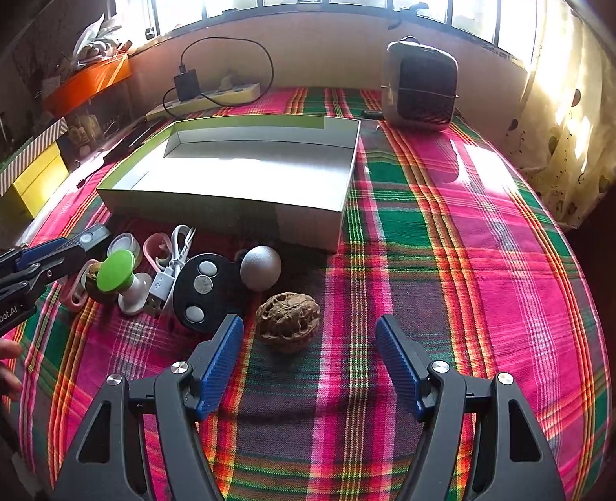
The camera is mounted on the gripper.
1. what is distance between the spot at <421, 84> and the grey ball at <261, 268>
About 0.311 metres
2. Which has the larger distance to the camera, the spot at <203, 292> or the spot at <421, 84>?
The spot at <421, 84>
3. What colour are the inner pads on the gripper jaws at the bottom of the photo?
Blue
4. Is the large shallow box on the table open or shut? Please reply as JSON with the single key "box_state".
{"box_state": "open"}
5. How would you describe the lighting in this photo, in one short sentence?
Bright daylight enters through the windows at the back, leaving a glare on parts of the tablecloth.
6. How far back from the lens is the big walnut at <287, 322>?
About 0.101 metres
